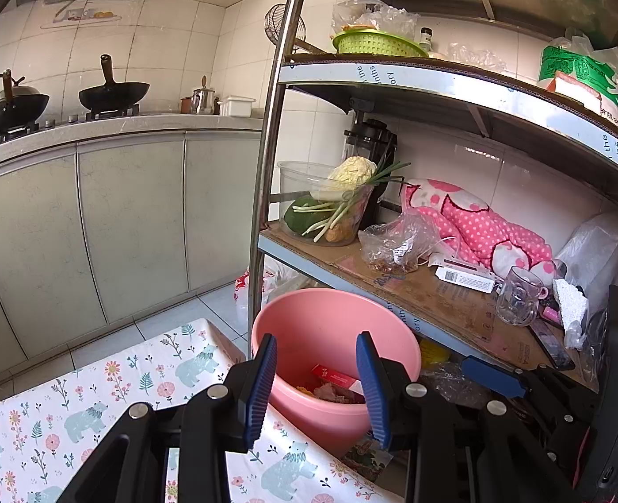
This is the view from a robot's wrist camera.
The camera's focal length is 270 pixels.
Judging from the image, how far is the surface at (x=167, y=100) from the surface at (x=353, y=134)?
A) 1.89 metres B) 1.11 metres

B

Judging from the image, how far is the surface at (x=357, y=444) from the surface at (x=364, y=139)?
A) 0.71 metres B) 1.43 metres

A

Judging from the image, how far is the surface at (x=121, y=111) from the surface at (x=288, y=197)?
A) 0.86 metres B) 0.23 metres C) 0.45 metres

A

So is the surface at (x=357, y=444) further from the camera than 0.7 metres, would you say?
A) Yes B) No

B

Guess how far the surface at (x=485, y=69) is from the lens.
A) 0.49 metres B) 4.45 metres C) 1.02 metres D) 2.13 metres

A

Which is further into the scene, the surface at (x=121, y=111) or the surface at (x=364, y=139)?
A) the surface at (x=121, y=111) B) the surface at (x=364, y=139)

A

Would the surface at (x=353, y=134) be more than 0.3 metres from the camera in this shot?
A) No B) Yes

B

